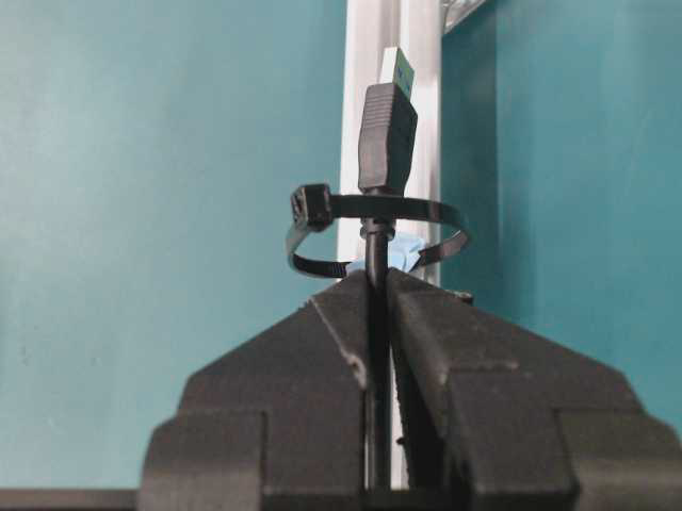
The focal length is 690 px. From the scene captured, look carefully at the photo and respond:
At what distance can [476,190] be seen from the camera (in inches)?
9.04

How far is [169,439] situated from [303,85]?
19.0cm

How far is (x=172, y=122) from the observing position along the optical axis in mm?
241

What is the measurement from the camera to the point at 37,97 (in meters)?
0.247

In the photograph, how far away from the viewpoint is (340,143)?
0.235 metres

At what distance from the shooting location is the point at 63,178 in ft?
0.784

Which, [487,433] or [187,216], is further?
[187,216]

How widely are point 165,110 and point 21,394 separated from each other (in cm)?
10.6

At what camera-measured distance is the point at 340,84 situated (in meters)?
0.240

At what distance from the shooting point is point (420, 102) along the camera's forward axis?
0.209 metres

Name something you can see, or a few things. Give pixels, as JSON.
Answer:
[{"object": "thin black wire", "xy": [375, 257]}]

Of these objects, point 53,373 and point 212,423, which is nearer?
point 212,423

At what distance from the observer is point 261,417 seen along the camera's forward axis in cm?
7.2

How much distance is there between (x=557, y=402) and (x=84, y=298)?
18.7 centimetres

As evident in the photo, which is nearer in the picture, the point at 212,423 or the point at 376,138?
the point at 212,423

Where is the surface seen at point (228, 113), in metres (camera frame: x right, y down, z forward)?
(-0.038, -0.053, 0.241)

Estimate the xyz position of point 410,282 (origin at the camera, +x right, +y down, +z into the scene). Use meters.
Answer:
(0.014, 0.003, 0.134)

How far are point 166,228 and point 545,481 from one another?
18.7cm
